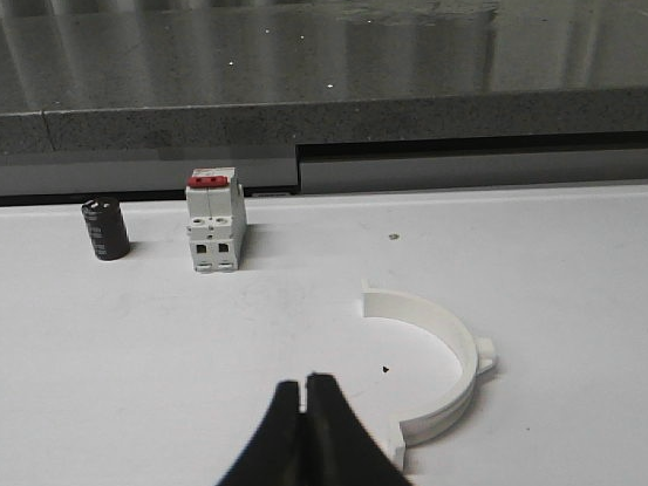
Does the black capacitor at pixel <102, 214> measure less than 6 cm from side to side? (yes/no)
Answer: Yes
